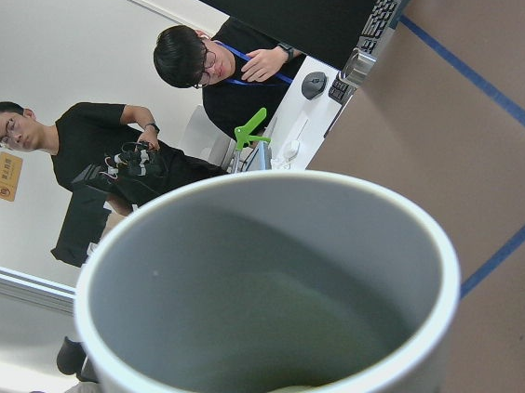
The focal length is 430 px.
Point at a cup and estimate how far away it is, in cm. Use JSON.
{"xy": [286, 281], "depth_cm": 15.0}
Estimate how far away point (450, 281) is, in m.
0.093
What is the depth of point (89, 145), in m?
1.926
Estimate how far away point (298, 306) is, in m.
0.154
